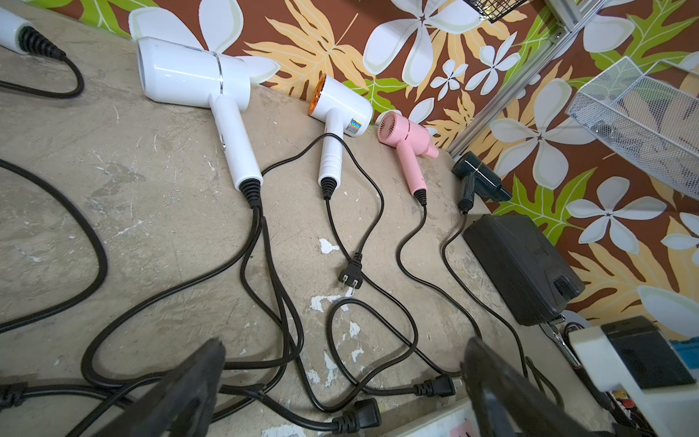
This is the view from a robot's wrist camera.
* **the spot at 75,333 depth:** 16 centimetres
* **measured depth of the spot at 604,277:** 54 centimetres
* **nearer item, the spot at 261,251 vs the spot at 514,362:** The spot at 261,251
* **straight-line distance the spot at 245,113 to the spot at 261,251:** 24 centimetres
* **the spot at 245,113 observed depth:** 39 centimetres
